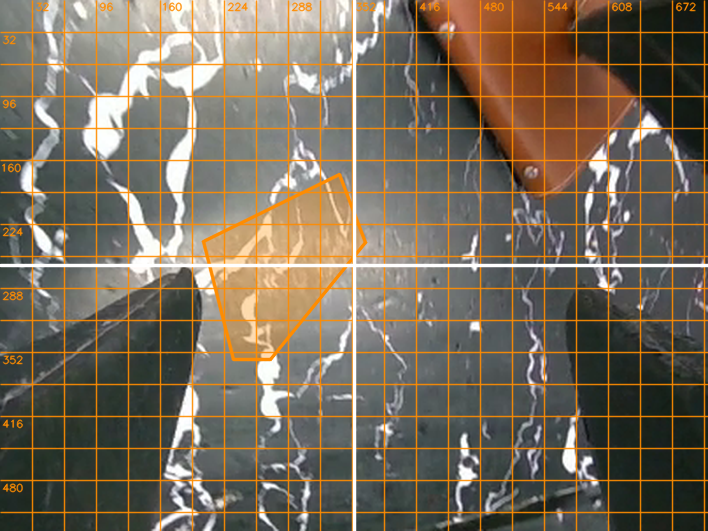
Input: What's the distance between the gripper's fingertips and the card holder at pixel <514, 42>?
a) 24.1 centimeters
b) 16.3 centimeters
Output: b
